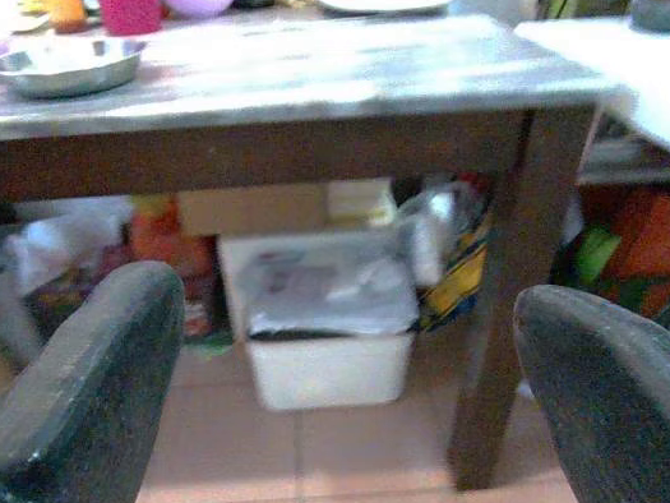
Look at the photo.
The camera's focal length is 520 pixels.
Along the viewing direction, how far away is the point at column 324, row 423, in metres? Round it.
1.02 m
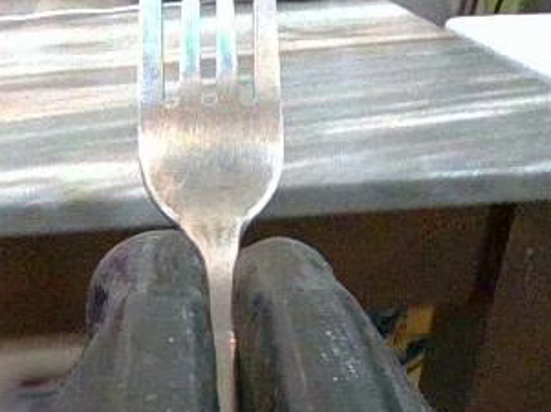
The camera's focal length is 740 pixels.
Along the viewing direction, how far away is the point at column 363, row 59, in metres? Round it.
0.52 m
